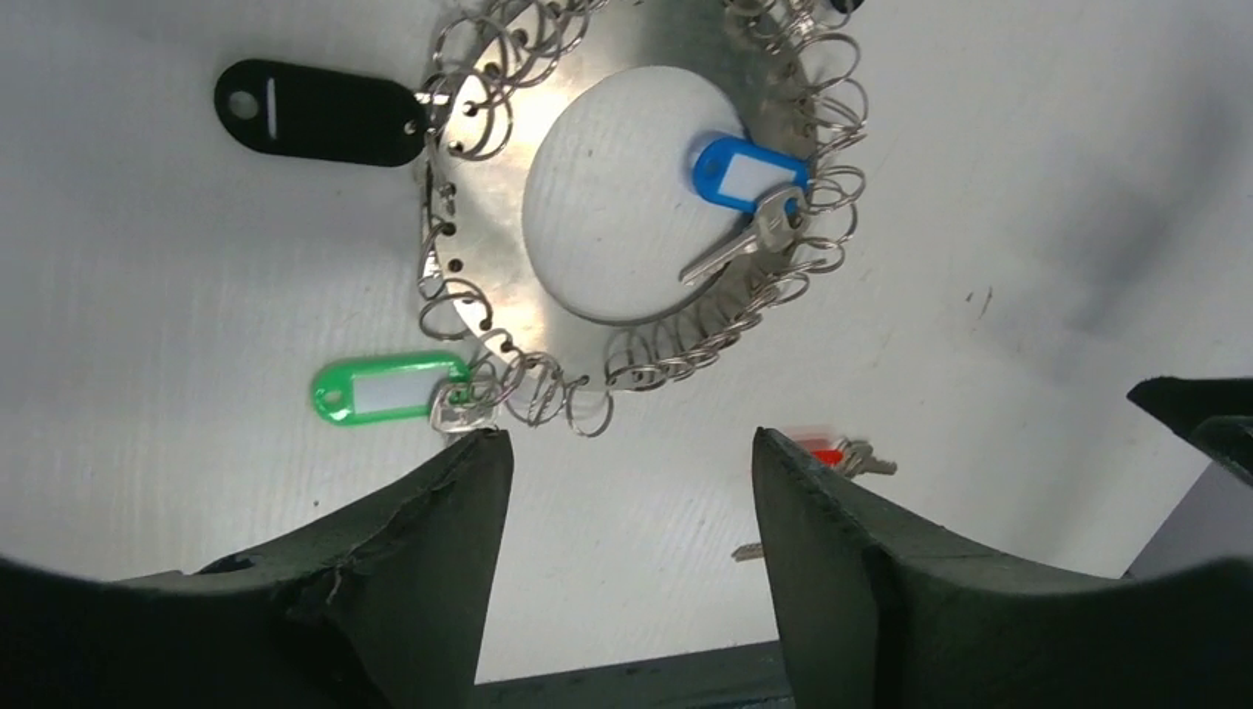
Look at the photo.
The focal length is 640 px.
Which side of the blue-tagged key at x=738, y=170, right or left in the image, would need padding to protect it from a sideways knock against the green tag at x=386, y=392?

left

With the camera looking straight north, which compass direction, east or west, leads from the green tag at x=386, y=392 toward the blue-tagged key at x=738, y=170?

east

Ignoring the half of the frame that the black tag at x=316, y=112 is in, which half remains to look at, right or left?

right

